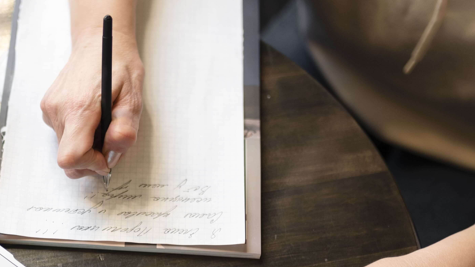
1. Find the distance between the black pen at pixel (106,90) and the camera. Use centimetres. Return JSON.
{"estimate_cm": 62.1}
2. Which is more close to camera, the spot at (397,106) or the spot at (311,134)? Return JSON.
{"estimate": "spot at (311,134)"}
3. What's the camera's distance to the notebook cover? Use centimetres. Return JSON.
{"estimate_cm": 68.4}
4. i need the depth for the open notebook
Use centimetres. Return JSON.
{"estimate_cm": 68.1}
